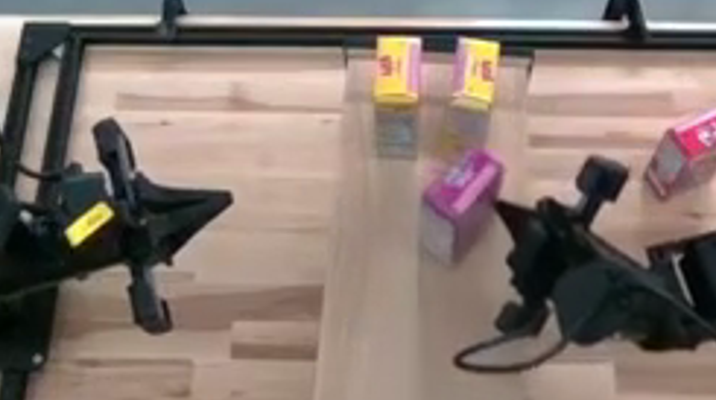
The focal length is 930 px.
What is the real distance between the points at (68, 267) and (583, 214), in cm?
44.0
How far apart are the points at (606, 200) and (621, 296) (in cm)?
14.3
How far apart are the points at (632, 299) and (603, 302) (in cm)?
2.2
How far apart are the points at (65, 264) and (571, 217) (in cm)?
42.8
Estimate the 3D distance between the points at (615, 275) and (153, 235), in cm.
36.4
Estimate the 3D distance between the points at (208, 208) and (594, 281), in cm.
31.8
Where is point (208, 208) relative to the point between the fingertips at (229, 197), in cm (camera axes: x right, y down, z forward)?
-1.5, 1.0, -1.1
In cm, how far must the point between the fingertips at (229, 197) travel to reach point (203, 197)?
2.2
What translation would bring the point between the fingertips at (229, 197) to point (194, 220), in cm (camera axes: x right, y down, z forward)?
-2.7, 1.9, -1.3
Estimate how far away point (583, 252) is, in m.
0.783
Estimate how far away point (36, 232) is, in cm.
75.2
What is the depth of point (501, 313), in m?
0.842
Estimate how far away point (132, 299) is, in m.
0.728
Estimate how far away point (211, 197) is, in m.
0.779
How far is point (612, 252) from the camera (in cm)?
80.0
